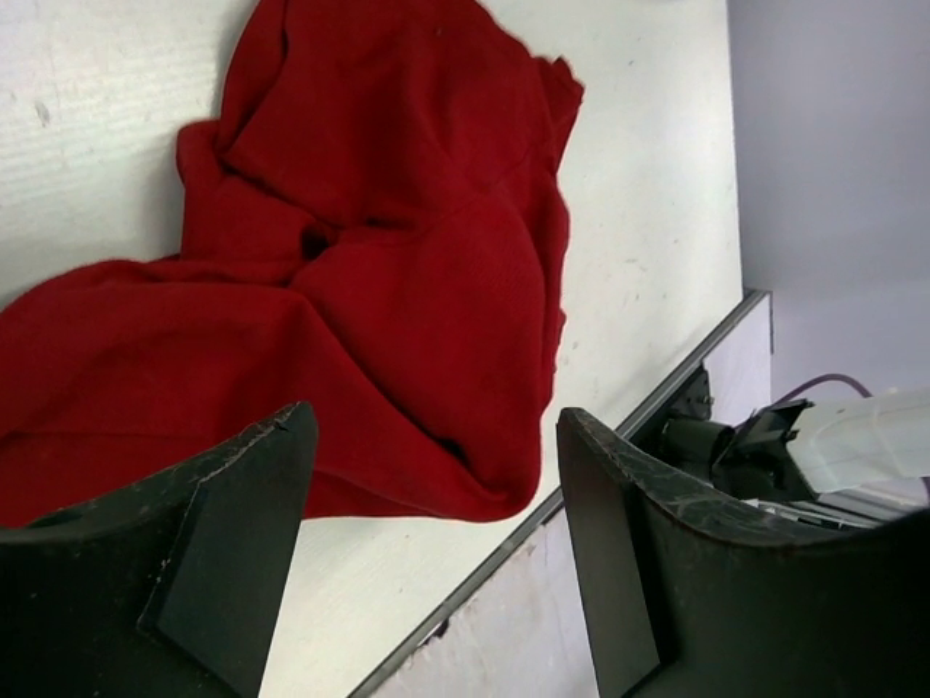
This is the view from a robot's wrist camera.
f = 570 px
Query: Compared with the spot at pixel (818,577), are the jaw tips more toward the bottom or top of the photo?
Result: Top
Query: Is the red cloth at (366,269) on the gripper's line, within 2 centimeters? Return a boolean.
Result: False
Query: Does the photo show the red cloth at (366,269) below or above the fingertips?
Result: Above
